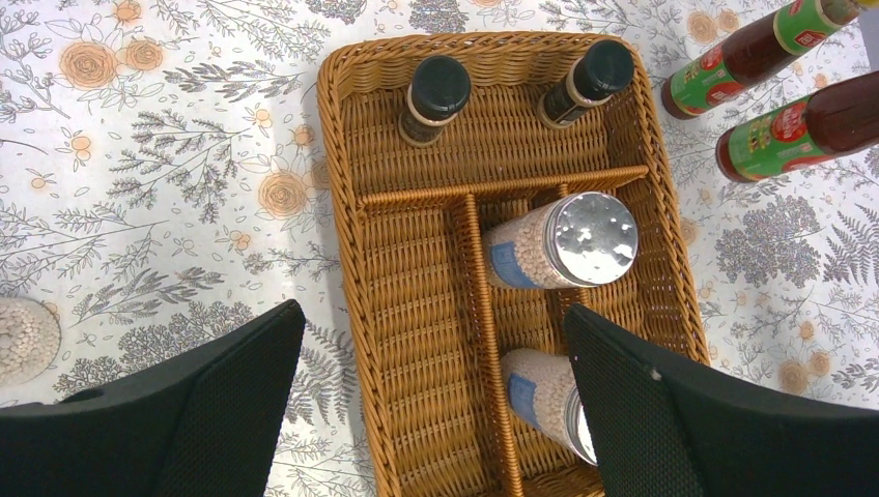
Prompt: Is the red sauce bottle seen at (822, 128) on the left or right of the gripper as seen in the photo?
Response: right

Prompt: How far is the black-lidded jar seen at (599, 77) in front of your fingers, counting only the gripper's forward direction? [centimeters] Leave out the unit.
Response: 23.0

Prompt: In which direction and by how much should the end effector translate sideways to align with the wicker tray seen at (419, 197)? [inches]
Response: left: 0.6

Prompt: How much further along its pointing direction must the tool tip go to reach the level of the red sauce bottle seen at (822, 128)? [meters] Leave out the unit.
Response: 0.191

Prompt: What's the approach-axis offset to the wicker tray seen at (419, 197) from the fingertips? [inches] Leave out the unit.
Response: 6.8

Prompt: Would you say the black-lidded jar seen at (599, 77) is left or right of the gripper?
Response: right

